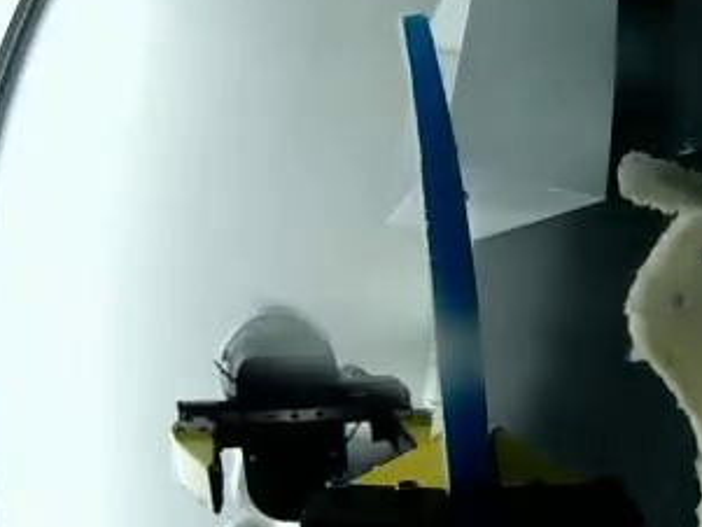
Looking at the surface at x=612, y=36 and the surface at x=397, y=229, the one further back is the surface at x=397, y=229.
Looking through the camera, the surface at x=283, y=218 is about 1.58 m away.
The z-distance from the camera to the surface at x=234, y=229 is 1.58 m.
